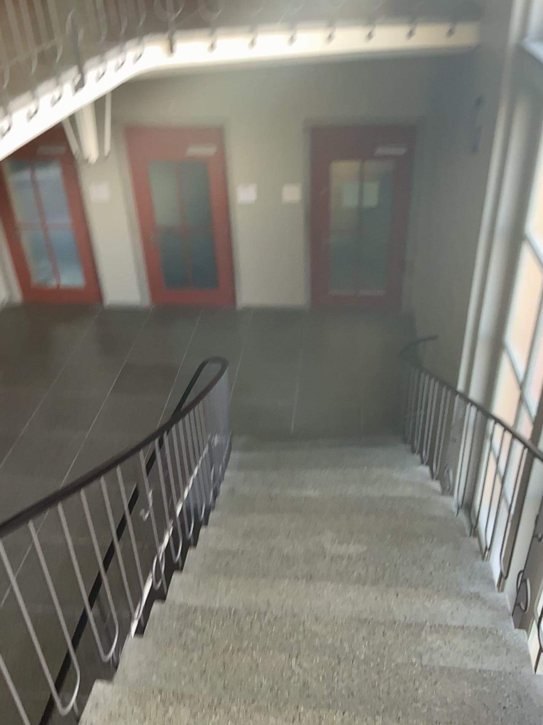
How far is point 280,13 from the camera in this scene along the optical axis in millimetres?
4607

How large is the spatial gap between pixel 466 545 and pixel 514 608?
2.94 ft

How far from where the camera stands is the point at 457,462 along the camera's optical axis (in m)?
4.49

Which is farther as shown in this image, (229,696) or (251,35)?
(251,35)

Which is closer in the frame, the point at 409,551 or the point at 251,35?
the point at 409,551

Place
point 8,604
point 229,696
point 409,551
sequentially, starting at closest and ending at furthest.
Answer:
point 8,604 → point 229,696 → point 409,551

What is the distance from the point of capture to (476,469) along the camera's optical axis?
3982 millimetres

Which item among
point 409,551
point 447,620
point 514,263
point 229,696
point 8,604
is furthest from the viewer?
point 514,263

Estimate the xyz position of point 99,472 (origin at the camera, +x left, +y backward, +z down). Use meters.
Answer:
(0.61, -2.43, 0.39)

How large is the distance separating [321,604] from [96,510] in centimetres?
128

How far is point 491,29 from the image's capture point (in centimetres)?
436

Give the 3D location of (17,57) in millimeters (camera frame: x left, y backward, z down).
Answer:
(1157, -3068, -1388)

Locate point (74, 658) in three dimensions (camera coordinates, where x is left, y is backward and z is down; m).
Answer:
(0.65, -2.25, 0.98)

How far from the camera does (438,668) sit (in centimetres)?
261

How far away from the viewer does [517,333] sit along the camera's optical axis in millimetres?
4081

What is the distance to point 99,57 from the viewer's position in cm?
397

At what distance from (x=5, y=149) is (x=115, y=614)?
2.08 m

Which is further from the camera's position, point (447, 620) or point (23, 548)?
point (447, 620)

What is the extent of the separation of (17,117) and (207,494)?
249 cm

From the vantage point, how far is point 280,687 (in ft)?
7.94

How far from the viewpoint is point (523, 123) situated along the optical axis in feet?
13.6

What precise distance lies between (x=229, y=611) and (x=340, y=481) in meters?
1.94

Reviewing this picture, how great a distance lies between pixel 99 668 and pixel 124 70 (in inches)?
136
